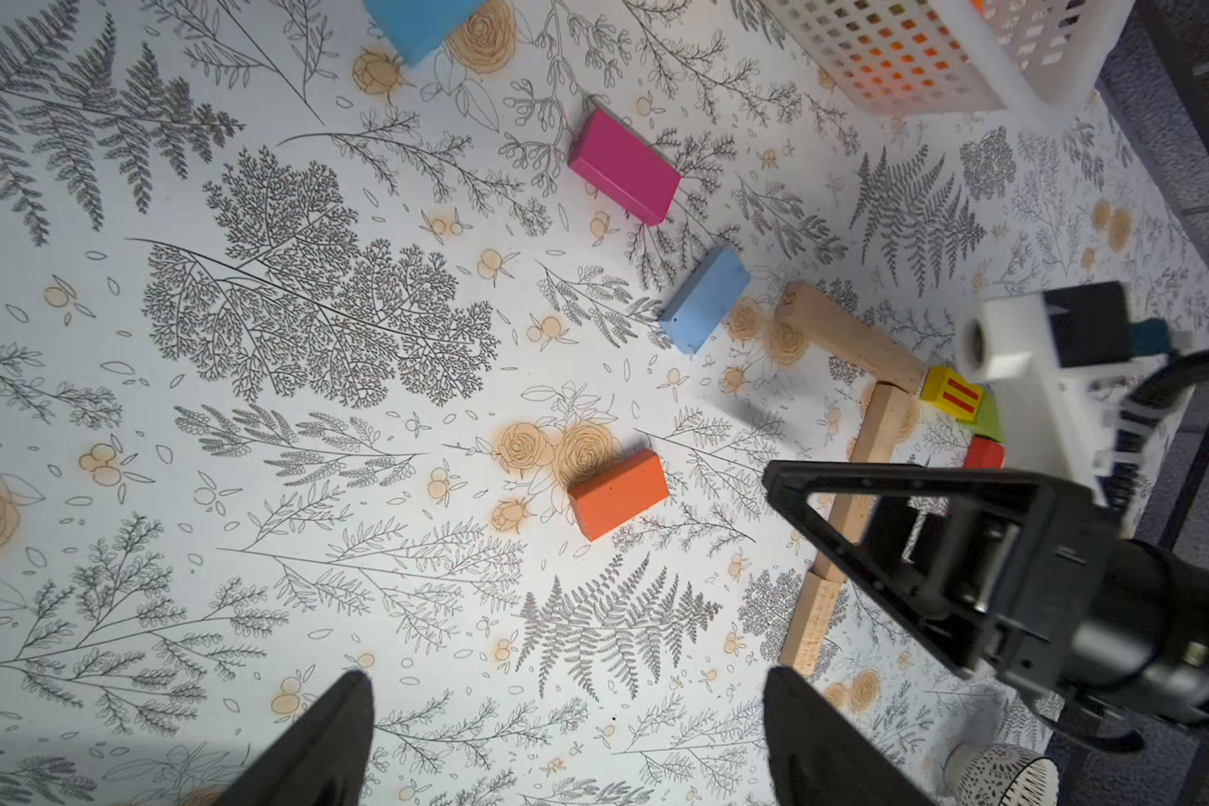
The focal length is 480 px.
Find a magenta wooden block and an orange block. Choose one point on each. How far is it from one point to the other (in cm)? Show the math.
Magenta wooden block: pixel (613, 160), depth ≈ 25.6 cm
Orange block: pixel (627, 489), depth ≈ 29.2 cm
Offset in the image plane ≈ 17.1 cm
Depth offset = 29.2 - 25.6 = 3.6 cm
Total distance = √(offset in the image plane² + depth offset²) = √(17.1² + 3.6²) = 17.5 cm
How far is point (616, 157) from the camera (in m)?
0.256
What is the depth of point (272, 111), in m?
0.211
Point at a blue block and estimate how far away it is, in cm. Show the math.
Position in the image: (717, 283)
Opposite edges: (672, 341), (737, 256)
Apparent span = √((737 - 672)² + (341 - 256)²) = 107 px
Actual span ≈ 6.6 cm
Distance = focal length · actual span / apparent span = 480 · 6.6 / 107 = 29.6 cm
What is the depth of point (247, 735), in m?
0.249
